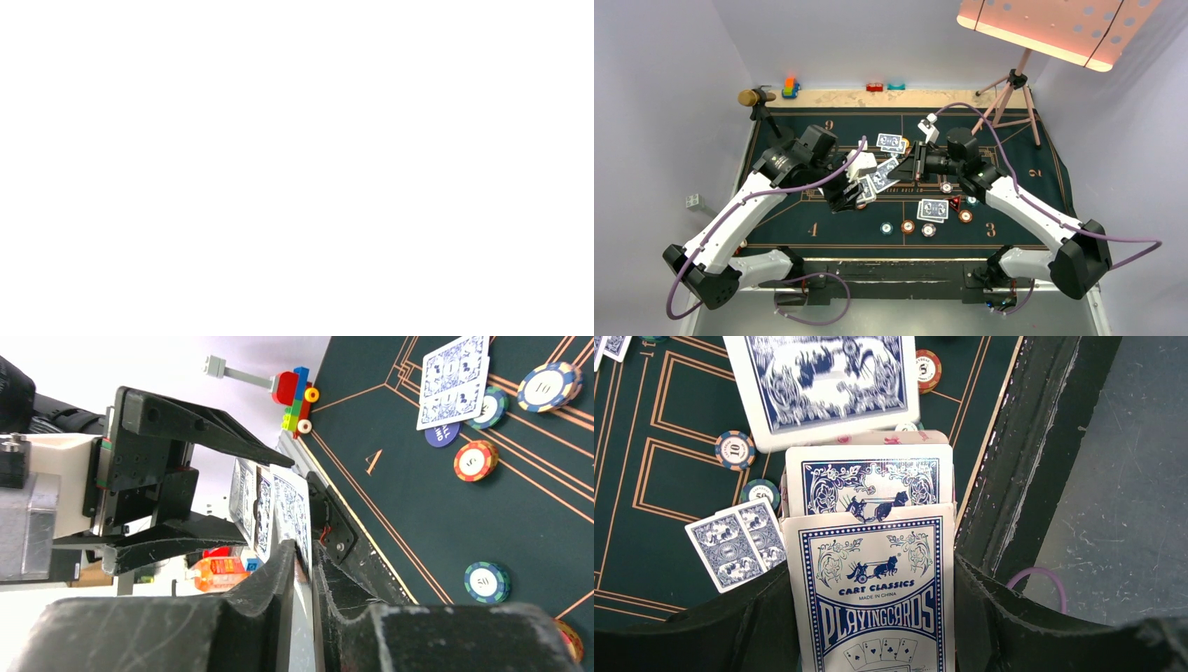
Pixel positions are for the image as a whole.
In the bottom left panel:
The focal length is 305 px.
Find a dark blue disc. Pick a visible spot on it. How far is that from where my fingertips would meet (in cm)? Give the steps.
Where the fingertips would meet: at (298, 561), depth ≈ 14.8 cm
Dark blue disc: at (441, 434), depth ≈ 35.8 cm
Ahead = object depth - fingertip depth = 35.8 - 14.8 = 21.0 cm
Right of the fingertips ≈ 16.6 cm
Down from the fingertips ≈ -11.4 cm
Straight-line distance = √(ahead² + right² + down²) = √(21.0² + 16.6² + (-11.4)²) = 29.1 cm
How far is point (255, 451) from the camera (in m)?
0.222
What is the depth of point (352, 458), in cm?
51.4
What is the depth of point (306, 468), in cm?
65.8
